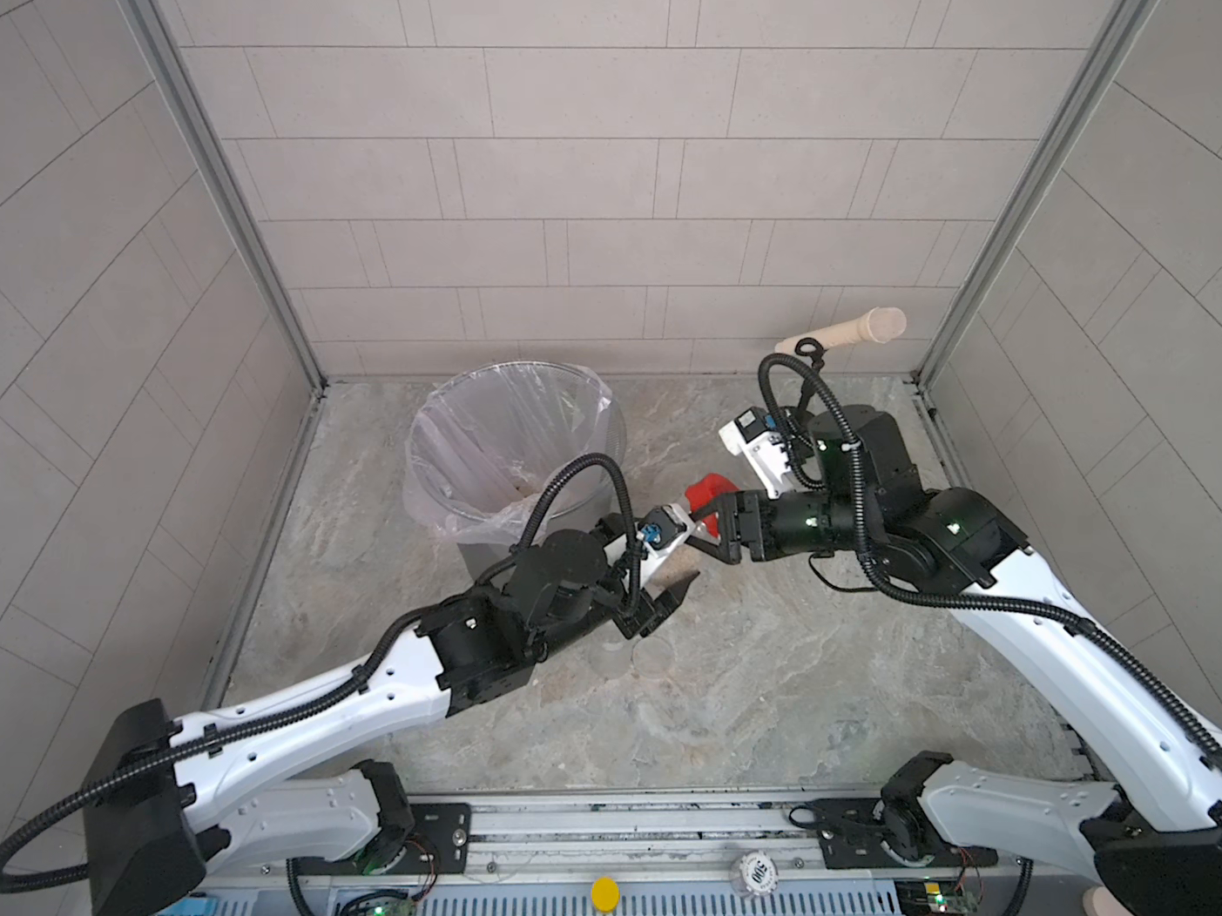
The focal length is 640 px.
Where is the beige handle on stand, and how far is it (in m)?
(879, 325), 0.870 m
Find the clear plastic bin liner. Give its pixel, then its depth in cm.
(482, 443), 88.9 cm
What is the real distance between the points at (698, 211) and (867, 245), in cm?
29.0
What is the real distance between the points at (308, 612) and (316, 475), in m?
0.245
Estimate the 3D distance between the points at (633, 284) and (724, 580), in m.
0.521
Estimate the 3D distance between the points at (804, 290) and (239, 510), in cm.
99.0
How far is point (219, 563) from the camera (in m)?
0.928
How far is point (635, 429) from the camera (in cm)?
115.4
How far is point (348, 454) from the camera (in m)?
1.104
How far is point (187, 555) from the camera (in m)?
0.885
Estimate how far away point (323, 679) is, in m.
0.468
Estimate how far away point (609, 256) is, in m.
1.070
